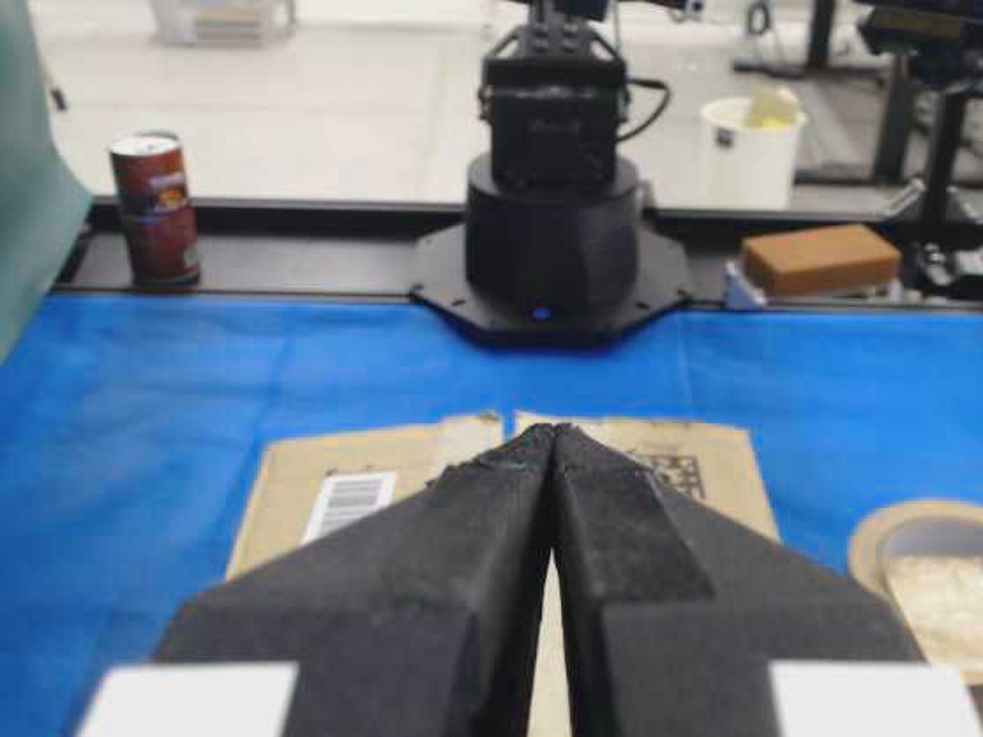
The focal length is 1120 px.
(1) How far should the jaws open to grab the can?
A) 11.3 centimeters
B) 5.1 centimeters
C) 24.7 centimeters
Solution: B
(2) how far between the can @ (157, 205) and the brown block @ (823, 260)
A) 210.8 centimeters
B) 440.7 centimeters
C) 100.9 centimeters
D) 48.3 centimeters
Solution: D
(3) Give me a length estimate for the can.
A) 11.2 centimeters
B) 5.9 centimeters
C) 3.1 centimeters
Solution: A
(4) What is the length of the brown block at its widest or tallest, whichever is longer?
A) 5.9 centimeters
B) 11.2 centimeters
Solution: B
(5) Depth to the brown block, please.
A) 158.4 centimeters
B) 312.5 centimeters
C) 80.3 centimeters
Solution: C
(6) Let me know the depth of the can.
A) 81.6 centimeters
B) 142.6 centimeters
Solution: A
